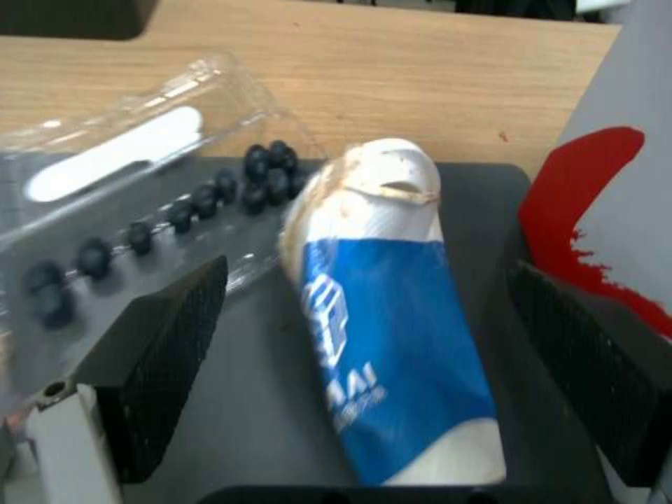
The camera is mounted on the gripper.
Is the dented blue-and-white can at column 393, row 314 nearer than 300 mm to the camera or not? yes
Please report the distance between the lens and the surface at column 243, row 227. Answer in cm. 24 cm
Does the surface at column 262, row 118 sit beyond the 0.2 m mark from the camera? yes
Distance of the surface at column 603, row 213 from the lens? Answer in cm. 18 cm
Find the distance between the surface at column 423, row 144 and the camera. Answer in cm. 31 cm
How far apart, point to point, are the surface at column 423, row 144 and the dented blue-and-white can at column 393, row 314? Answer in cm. 19 cm
